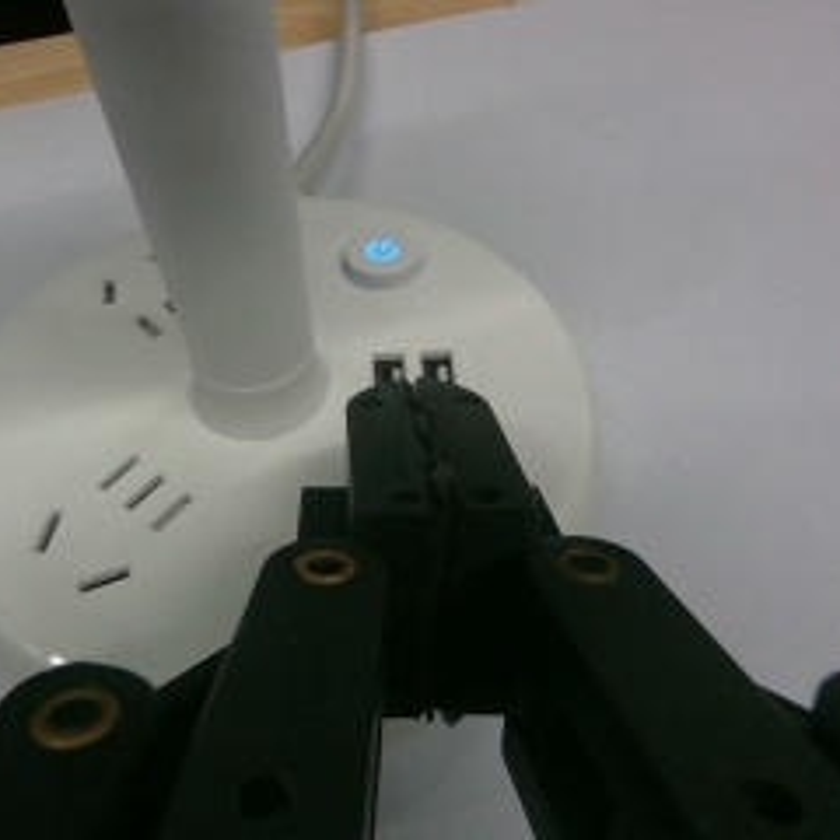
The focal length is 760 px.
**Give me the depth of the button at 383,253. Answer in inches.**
6.1

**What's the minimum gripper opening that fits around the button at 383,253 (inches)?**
0.6

